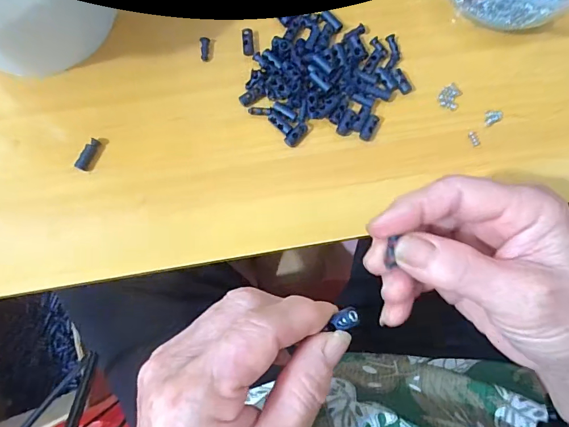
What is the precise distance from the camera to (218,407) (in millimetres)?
142

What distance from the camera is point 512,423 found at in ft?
0.942

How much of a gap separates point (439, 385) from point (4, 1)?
1.176ft

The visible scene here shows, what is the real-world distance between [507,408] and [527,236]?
0.566ft

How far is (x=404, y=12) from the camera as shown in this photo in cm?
31.6

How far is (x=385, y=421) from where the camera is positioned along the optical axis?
0.860 ft

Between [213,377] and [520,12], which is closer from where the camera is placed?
[213,377]

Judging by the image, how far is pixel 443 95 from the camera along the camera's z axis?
0.299 m

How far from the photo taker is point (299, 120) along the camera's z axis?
0.958 ft

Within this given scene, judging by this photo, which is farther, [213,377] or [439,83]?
[439,83]

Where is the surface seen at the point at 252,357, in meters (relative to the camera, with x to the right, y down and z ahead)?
(-0.012, 0.053, 0.151)

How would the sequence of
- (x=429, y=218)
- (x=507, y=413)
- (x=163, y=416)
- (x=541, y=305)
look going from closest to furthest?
1. (x=163, y=416)
2. (x=541, y=305)
3. (x=429, y=218)
4. (x=507, y=413)

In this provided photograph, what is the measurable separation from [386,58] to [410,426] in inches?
9.94

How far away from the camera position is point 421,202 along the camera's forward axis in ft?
0.611

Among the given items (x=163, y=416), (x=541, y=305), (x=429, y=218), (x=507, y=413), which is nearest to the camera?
(x=163, y=416)

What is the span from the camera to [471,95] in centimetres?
30.1

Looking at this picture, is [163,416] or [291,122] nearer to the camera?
[163,416]

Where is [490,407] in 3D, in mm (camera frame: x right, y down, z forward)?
(146, 138, 291)

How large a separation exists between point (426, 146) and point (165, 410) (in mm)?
241

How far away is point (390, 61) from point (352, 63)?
29 mm

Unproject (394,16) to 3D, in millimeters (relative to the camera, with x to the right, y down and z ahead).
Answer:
(85, -151, 314)

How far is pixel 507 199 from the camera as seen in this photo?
0.187m

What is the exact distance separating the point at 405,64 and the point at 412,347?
0.223 metres
